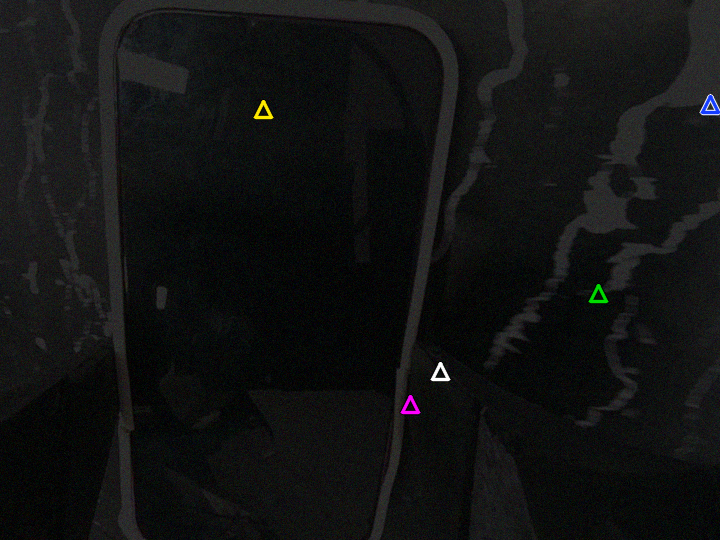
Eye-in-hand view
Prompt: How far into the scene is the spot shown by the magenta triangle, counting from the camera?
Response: 14.0 centimeters

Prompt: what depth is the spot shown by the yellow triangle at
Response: 11.5 centimeters

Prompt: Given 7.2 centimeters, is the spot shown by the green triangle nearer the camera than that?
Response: No

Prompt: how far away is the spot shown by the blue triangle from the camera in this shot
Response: 11.2 centimeters

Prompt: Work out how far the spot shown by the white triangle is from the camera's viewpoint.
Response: 11.8 centimeters

